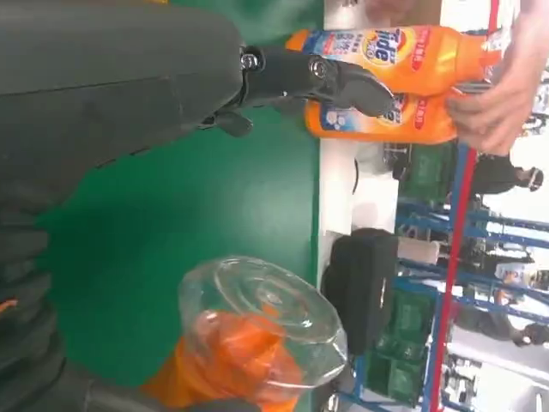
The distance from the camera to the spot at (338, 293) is 0.80m.
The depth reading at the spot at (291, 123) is 0.59m.
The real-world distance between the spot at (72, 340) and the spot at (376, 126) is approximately 0.45m.
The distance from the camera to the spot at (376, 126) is 0.53m.
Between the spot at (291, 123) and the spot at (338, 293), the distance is 0.40m.
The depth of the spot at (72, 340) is 0.35m.
